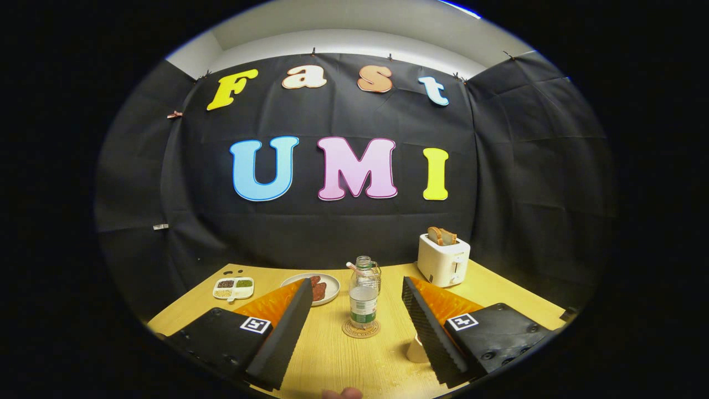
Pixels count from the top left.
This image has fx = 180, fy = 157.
If you measured from the camera, how much farther would the small divided tray at x=234, y=288 be than the bottle at x=363, y=296? Reply in plain English.

11.8 centimetres farther.

Quick one: depth of the plate at x=332, y=285? Reply in plain English.

Close to 55.4 centimetres.

If you stretched a string from the bottle at x=363, y=296 straight to the small divided tray at x=234, y=288, how long would it be? Reply in plain English.

Just about 45.3 centimetres.

Estimate depth: the toaster at x=443, y=259. Reply in plain English.

The toaster at x=443, y=259 sits about 47.2 centimetres away.

Which has the larger distance to the camera, the round coaster at x=361, y=328 or the surface at x=294, y=154? Reply in plain English.

It's the surface at x=294, y=154.

What's the camera's distance to the surface at x=253, y=285? Reply in plain English.

Looks like 49.4 centimetres.

how far is the toaster at x=443, y=259 from the plate at x=332, y=285 in real life
Reply in plain English.

approx 36.9 centimetres

Now determine: the surface at x=238, y=198 or the surface at x=422, y=290, which is farther from the camera? Reply in plain English.

The surface at x=238, y=198 is more distant.

